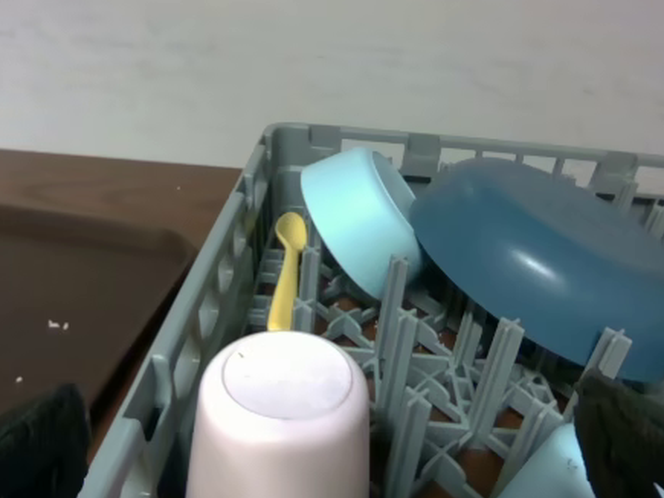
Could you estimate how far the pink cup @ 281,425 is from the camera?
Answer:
approximately 14.8 cm
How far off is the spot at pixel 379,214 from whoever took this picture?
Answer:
approximately 32.2 cm
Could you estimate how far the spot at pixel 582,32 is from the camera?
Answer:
approximately 53.3 cm
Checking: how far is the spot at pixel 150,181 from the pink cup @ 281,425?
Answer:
approximately 49.0 cm
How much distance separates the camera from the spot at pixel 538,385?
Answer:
approximately 31.8 cm
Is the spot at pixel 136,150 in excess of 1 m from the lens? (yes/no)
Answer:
no
